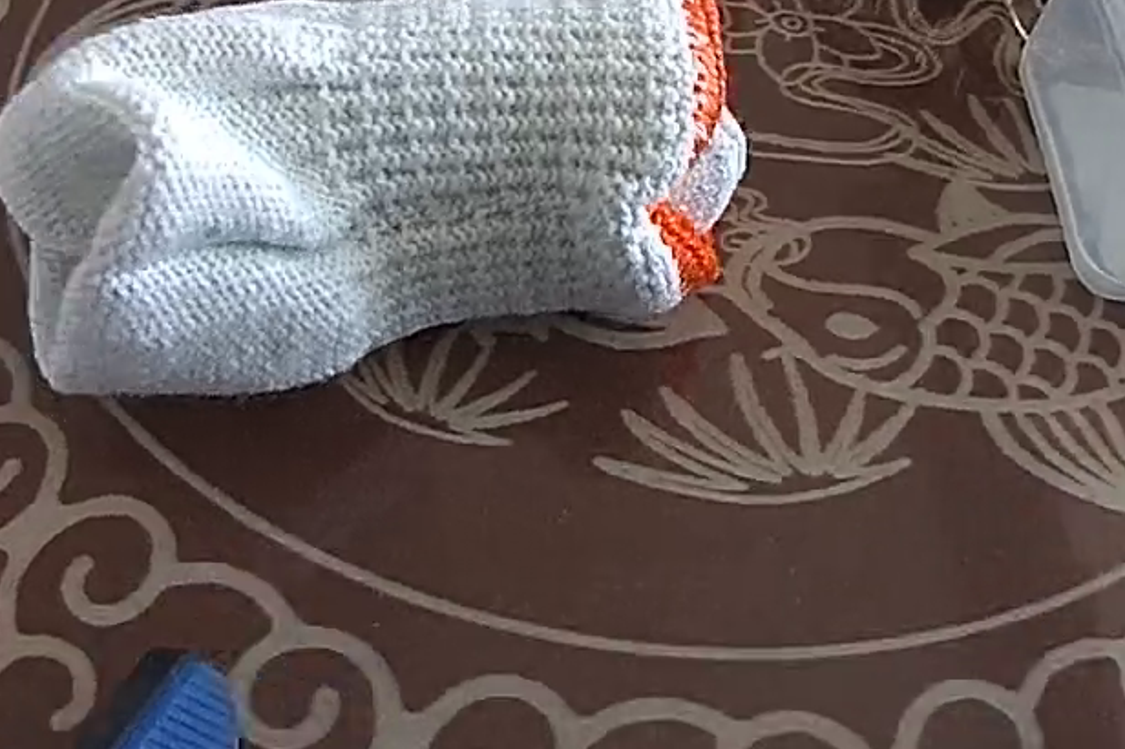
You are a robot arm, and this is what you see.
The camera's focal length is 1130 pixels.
**If one arm comes in from the left edge of the photo and another from the right, which arm is nearer to the white knitted glove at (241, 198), left or right?**
left

**Suppose a robot must pull the white knitted glove, not push it, so it ends up further off-centre in the image. Which side of the white knitted glove should the gripper hold, right or left?**
left

